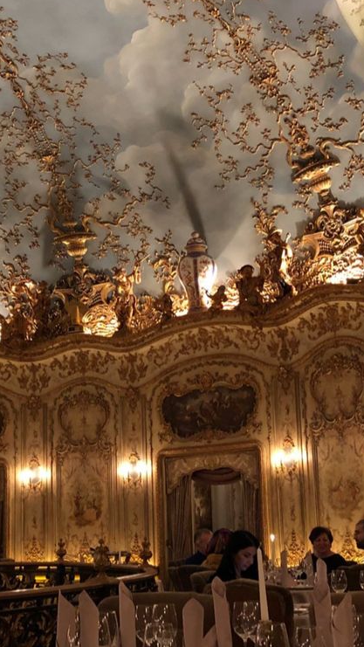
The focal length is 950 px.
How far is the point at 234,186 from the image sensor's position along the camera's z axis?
14.4m

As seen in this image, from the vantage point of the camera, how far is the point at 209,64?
1331 cm

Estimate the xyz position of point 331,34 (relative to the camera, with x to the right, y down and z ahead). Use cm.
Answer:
(187, -361, 1230)

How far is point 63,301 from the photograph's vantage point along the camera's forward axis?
15.9m

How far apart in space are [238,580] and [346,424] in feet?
27.3

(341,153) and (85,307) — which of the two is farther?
(85,307)

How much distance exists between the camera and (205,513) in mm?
14416

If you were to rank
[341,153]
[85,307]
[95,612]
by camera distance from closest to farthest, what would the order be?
[95,612] → [341,153] → [85,307]

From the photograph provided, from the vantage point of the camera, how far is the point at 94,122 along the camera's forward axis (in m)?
14.6

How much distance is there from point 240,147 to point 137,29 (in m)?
2.24

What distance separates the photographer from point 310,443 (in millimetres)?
13544

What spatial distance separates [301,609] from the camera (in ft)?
18.2

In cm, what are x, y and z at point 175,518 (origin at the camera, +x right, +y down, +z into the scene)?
(-9, 301, 1450)

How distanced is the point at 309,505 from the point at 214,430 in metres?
1.95

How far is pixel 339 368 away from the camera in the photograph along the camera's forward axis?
43.8ft

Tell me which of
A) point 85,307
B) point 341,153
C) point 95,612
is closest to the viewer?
point 95,612

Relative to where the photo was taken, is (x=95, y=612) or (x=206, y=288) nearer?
(x=95, y=612)

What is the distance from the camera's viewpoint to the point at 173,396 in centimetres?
1487

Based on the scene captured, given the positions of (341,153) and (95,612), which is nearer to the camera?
(95,612)

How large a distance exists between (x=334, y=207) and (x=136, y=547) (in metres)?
5.94

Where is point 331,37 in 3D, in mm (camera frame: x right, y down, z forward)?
(1875, -3580, 12327)

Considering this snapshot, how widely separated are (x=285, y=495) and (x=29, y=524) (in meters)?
4.58

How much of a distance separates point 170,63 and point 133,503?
6623 mm
